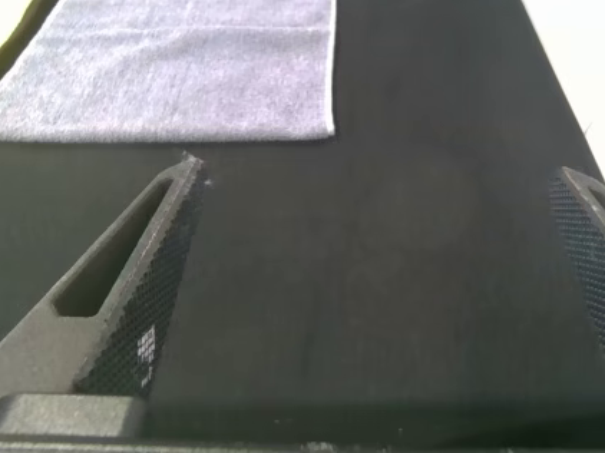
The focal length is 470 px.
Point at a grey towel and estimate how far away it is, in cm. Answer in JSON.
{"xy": [177, 52], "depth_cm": 47.5}
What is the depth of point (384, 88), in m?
0.453
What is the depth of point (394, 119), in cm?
42.5
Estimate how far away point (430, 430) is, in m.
0.263
